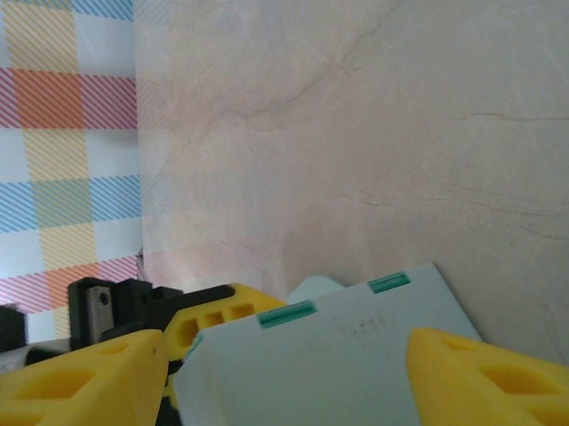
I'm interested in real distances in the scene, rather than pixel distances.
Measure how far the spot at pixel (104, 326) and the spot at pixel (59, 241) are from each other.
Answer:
Roughly 57.2 cm in a straight line.
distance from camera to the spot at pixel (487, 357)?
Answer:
The spot at pixel (487, 357) sits about 7.2 cm away.
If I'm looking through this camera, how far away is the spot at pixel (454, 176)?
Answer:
Roughly 13.8 cm from the viewpoint.
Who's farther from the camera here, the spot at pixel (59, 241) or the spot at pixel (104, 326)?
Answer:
The spot at pixel (59, 241), it's more distant.
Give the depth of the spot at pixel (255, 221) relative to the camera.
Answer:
27.8 cm.
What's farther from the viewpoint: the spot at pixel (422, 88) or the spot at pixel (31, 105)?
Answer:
Farther: the spot at pixel (31, 105)
